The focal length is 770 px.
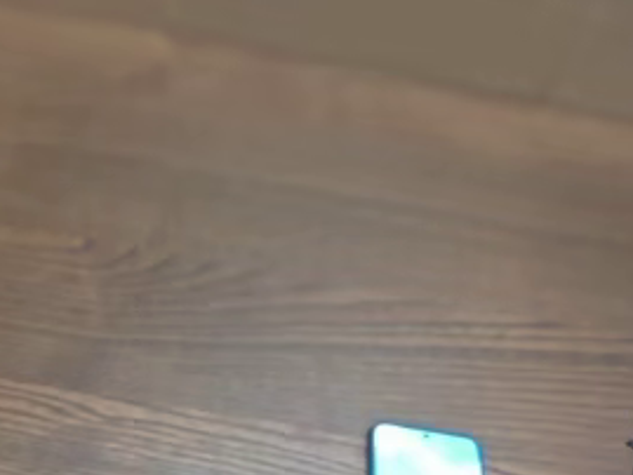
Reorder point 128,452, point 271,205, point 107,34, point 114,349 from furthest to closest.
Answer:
point 107,34 > point 271,205 > point 114,349 > point 128,452

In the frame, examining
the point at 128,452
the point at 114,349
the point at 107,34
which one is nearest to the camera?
the point at 128,452

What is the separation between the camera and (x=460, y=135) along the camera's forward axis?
73.0 cm

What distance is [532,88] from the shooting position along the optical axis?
2.540 feet

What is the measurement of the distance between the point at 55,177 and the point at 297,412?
0.262 meters

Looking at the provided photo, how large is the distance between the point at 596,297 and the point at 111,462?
1.338 ft

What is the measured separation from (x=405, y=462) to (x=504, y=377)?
4.41 inches

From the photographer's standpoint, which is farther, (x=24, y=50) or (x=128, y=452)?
(x=24, y=50)

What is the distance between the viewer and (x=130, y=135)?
0.633 meters

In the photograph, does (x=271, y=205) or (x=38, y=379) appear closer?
(x=38, y=379)

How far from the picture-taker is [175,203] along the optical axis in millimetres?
604

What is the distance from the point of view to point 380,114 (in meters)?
0.722

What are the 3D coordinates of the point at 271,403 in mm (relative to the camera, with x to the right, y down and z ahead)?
(-32, 113, 529)

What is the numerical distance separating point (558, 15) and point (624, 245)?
0.211 meters

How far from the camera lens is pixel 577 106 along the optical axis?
79.2 centimetres

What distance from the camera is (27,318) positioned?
1.692 ft

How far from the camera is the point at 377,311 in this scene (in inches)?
23.45

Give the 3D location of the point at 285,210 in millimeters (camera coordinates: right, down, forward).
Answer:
(-27, -23, 629)

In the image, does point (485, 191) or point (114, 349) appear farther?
point (485, 191)

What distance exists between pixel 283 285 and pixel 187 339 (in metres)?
0.089

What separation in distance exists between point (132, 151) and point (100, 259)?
110 millimetres

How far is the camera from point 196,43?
0.719m

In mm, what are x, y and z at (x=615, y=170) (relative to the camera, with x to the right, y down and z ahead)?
(275, -64, 753)
